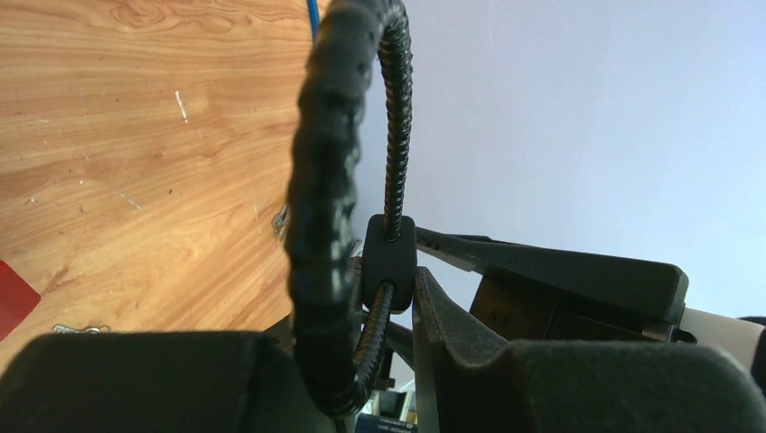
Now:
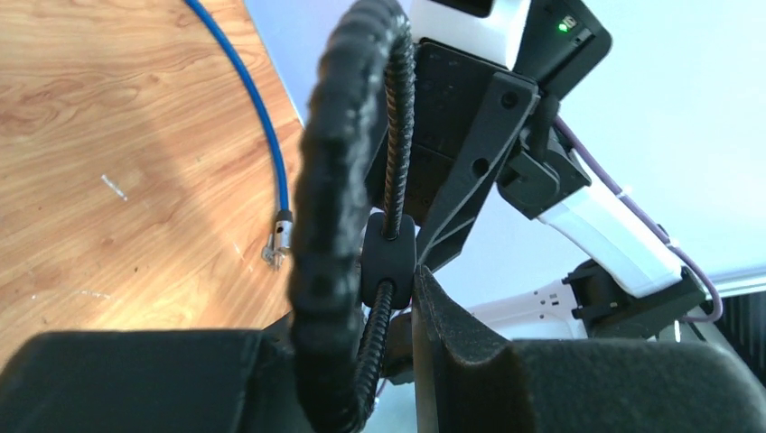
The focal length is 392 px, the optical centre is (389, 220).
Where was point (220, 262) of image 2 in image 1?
[238, 213]
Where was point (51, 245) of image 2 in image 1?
[112, 139]
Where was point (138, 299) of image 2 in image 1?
[162, 221]
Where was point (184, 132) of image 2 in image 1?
[253, 79]
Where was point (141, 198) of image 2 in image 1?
[198, 126]
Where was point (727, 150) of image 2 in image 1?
[701, 286]
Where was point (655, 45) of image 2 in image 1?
[677, 173]
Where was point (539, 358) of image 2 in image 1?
on the gripper
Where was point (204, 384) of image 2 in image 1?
on the gripper
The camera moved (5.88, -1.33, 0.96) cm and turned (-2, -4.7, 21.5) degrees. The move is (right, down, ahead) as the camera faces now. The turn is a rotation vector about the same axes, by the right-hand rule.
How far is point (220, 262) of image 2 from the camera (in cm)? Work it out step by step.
Same point in image 1: (238, 213)
Lens distortion: small
Corrected for the turn = (238, 213) rotated by (2, 4.7, -21.5) degrees = (278, 248)
Disparity in x = 278 - 220 = 58 px
Pixels from centre = 278 - 389 = -111 px
Depth = (focal length × move right - pixels from centre × move ahead) / disparity = (392 × 5.88 - (-111) × 0.96) / 58 = (2304.96 - (-106.56)) / 58 = 2411.52 / 58 = 41.6 cm
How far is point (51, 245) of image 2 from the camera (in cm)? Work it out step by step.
Same point in image 1: (112, 139)
Lens distortion: small
Corrected for the turn = (112, 139) rotated by (2, 4.7, -21.5) degrees = (144, 226)
Disparity in x = 144 - 51 = 93 px
Pixels from centre = 144 - 389 = -245 px
Depth = (focal length × move right - pixels from centre × move ahead) / disparity = (392 × 5.88 - (-245) × 0.96) / 93 = (2304.96 - (-235.2)) / 93 = 2540.16 / 93 = 27.3 cm
